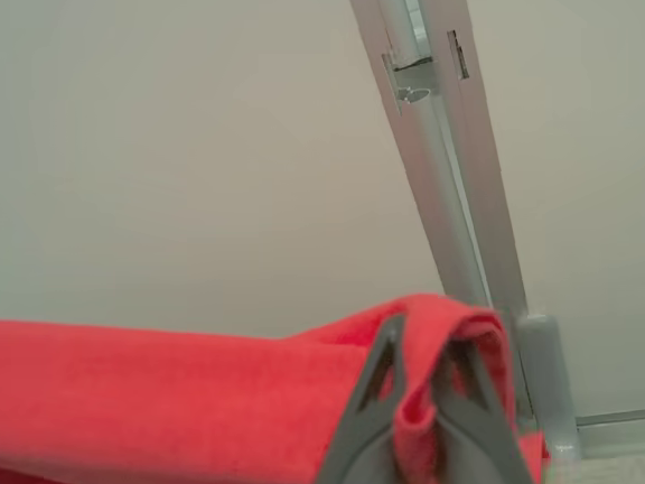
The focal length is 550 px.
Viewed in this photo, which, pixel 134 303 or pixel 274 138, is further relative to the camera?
pixel 134 303

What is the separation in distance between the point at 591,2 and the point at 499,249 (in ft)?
0.467

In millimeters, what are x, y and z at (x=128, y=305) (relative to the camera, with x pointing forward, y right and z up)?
(440, -146, -49)

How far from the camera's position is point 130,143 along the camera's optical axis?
1.206ft

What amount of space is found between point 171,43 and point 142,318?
21.2cm

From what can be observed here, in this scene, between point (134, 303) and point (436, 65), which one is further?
point (134, 303)

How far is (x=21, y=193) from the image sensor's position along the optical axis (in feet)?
1.353

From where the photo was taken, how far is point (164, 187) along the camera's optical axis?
0.378 m

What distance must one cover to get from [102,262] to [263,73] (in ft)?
0.646

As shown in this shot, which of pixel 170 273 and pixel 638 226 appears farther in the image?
pixel 170 273

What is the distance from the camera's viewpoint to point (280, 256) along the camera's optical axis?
0.381 meters

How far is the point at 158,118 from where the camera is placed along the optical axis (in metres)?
0.353

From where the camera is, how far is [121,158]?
0.376 m

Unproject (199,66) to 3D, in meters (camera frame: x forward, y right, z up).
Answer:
(0.330, -0.067, 0.098)

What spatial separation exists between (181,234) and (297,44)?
15.5cm

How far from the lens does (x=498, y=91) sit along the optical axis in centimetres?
29.0

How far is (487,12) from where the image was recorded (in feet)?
0.901
